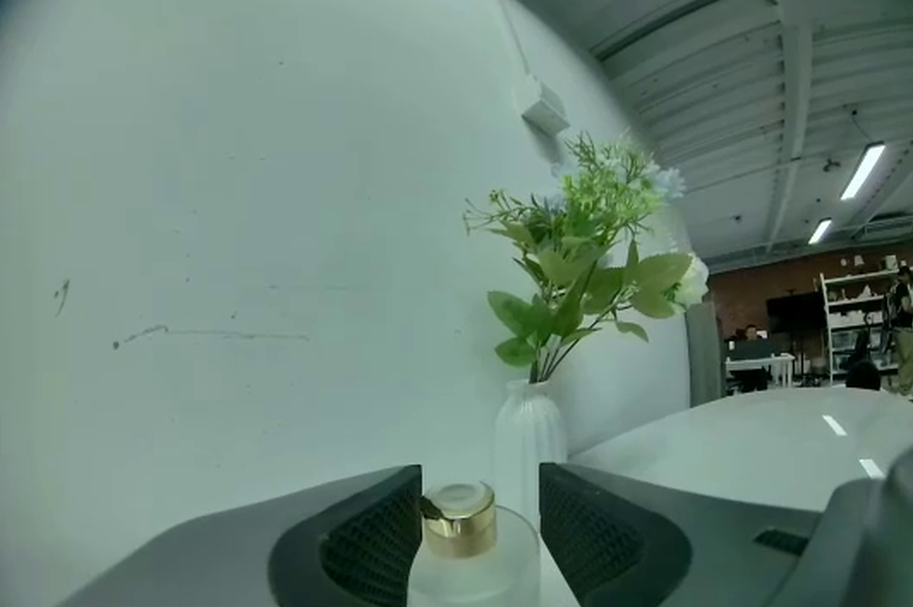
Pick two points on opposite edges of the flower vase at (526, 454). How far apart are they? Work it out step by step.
Actual size ≈ 6.3 cm
Edge pixels: (492, 452), (566, 458)
Size in pixels = √((566 − 492)² + (458 − 452)²) = 74 px
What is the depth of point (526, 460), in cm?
19.9
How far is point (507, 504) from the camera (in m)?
0.205
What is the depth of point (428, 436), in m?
0.224
